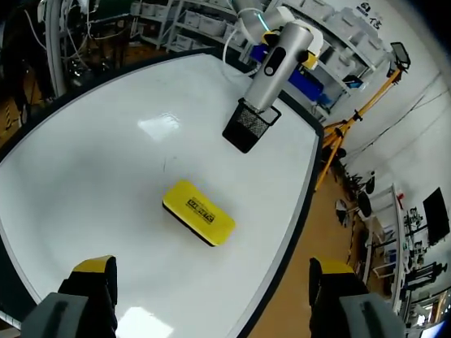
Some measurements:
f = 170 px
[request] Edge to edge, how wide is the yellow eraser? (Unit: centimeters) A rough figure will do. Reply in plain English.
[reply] The physical width of the yellow eraser comes out to 5 centimeters.
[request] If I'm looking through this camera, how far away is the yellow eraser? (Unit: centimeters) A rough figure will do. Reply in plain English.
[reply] The estimated depth of the yellow eraser from the camera is 24 centimeters.
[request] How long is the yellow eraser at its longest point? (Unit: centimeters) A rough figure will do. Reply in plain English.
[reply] The longest measurement of the yellow eraser is around 11 centimeters.
